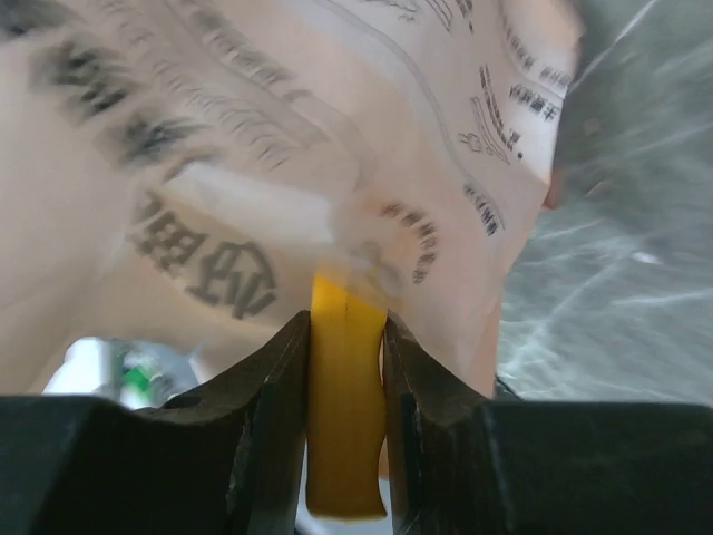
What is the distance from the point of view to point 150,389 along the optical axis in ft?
2.46

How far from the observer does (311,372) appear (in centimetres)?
12.1

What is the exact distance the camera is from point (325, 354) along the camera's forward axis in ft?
0.40

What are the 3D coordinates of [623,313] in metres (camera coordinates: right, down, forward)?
(0.143, 0.027, 0.240)

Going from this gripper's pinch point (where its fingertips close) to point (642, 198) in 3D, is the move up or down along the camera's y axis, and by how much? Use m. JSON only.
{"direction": "up", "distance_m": 0.050}

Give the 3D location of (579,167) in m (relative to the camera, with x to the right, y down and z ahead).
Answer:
(0.107, -0.048, 0.215)

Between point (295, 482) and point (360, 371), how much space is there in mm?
31

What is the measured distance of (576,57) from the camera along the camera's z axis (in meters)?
0.19

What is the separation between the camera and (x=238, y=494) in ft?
0.21

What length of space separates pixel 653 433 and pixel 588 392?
0.931ft

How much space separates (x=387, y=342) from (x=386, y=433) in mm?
23

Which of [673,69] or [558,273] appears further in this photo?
[558,273]

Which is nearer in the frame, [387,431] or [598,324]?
[387,431]

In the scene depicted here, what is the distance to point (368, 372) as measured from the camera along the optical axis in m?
0.12

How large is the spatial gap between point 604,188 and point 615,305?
0.07m

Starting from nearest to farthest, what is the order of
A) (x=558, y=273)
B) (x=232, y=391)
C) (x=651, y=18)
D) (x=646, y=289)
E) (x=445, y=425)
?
(x=445, y=425) < (x=232, y=391) < (x=651, y=18) < (x=646, y=289) < (x=558, y=273)

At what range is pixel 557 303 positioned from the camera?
0.26 metres

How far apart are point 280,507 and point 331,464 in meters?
0.02

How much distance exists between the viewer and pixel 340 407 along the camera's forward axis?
0.373 feet

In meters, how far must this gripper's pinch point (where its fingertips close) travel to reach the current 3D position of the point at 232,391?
0.07

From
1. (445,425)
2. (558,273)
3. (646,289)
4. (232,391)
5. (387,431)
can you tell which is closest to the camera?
(445,425)

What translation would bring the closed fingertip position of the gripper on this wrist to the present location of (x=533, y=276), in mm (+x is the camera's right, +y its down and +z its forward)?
(105, -12, 110)

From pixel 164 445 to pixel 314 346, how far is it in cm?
8.0

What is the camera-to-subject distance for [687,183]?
0.19 metres

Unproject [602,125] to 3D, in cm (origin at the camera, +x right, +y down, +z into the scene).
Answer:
(11.0, -6.5, 20.1)

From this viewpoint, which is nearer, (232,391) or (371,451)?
(232,391)

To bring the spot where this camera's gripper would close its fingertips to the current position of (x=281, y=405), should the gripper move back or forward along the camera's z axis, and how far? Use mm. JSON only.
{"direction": "back", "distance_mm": 64}
